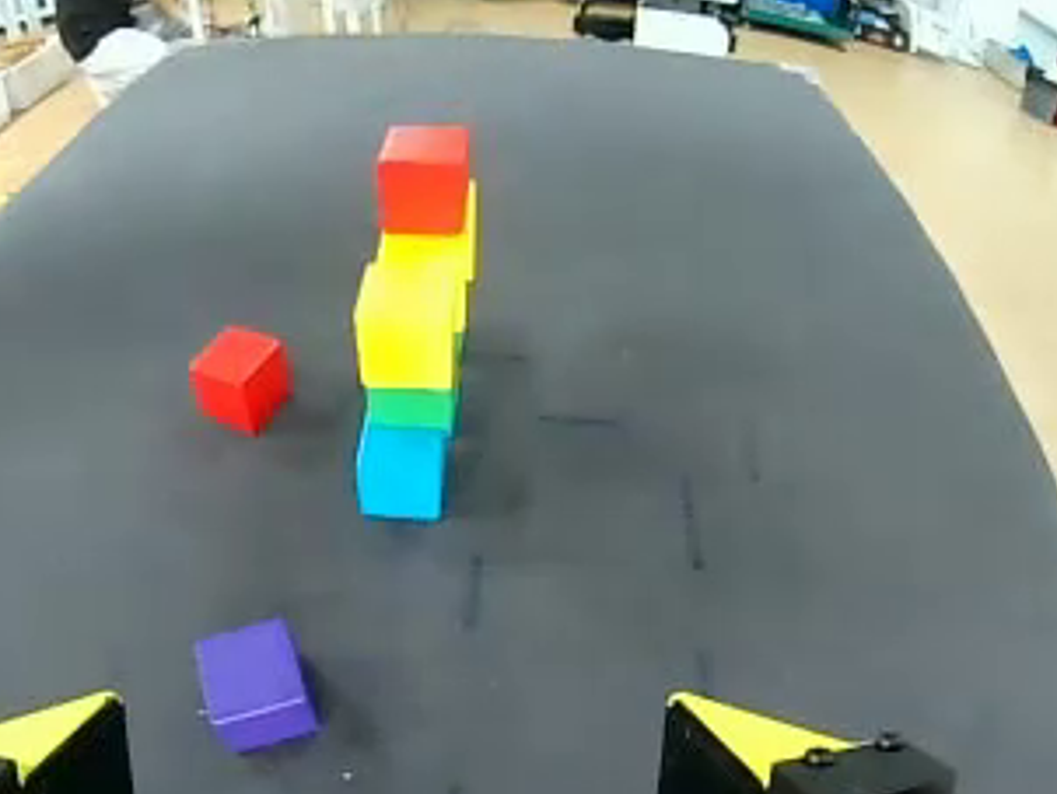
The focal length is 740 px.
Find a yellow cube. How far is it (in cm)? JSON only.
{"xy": [411, 313], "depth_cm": 22.6}
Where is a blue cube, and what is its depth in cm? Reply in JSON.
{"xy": [404, 456], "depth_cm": 26.7}
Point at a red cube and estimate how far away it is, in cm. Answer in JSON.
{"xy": [239, 383], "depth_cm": 29.7}
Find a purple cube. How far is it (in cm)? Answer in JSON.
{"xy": [246, 666], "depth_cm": 21.3}
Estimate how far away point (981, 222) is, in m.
1.859
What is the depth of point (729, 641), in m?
0.239
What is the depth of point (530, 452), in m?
0.301
